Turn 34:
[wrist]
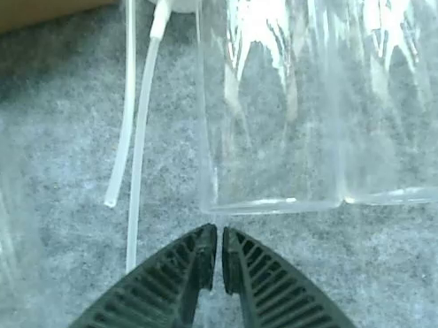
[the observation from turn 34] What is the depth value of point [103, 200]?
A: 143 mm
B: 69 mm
A
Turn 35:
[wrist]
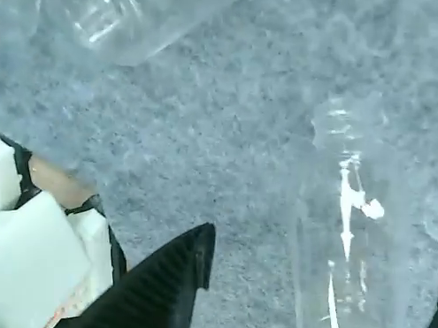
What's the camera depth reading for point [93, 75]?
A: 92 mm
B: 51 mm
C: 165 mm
C
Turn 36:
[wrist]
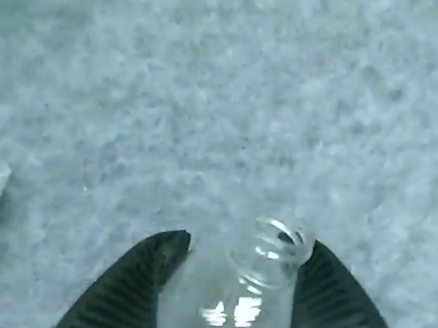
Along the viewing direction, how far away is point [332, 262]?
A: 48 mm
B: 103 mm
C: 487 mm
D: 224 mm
B
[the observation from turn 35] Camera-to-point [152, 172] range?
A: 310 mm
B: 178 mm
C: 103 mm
B
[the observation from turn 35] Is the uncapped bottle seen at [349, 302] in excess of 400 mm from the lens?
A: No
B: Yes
A
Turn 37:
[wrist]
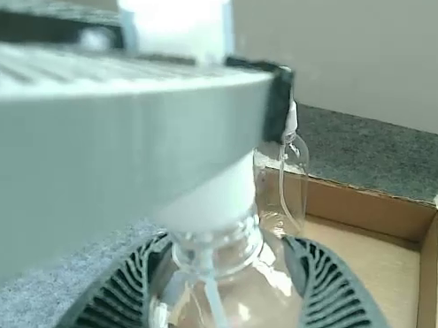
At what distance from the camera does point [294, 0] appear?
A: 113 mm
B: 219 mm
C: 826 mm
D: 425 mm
D
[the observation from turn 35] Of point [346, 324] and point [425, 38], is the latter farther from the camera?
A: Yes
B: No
B
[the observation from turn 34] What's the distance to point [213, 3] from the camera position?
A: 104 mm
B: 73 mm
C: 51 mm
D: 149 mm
D
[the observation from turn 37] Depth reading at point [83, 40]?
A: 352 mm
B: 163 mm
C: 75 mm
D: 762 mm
C
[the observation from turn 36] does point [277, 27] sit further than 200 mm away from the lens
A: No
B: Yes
A
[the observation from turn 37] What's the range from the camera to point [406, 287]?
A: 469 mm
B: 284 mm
B
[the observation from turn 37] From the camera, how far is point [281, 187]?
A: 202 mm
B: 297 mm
B
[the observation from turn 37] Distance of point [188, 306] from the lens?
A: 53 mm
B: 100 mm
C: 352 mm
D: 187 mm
B
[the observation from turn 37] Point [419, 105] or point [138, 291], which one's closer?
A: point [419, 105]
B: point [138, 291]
B
